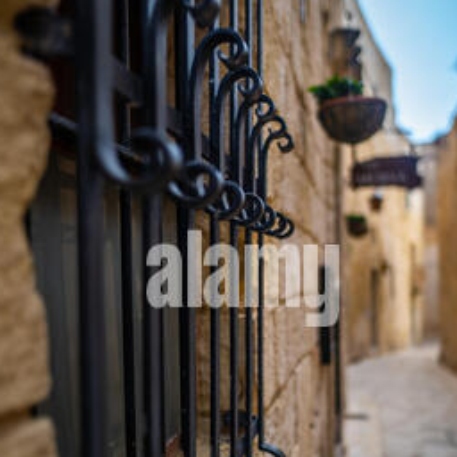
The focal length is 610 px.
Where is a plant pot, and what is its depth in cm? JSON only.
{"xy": [352, 118], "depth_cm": 291.8}
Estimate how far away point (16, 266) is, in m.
0.702
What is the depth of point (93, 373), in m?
0.767
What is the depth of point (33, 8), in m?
0.704
